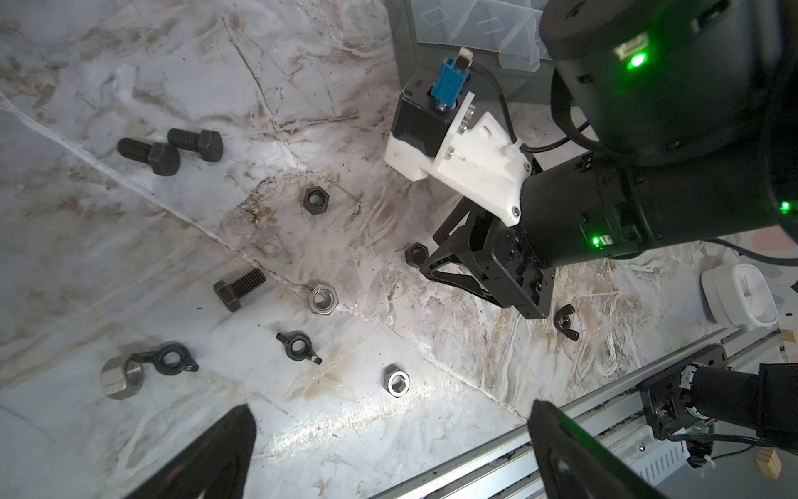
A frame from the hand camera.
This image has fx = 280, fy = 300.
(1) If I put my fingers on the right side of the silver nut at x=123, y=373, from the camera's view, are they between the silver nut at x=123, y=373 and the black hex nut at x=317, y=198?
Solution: yes
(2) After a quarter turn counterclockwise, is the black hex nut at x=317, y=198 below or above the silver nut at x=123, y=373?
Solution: above
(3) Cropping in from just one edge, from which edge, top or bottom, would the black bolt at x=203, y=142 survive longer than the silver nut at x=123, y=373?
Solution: bottom
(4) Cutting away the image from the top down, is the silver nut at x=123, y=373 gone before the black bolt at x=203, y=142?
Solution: no
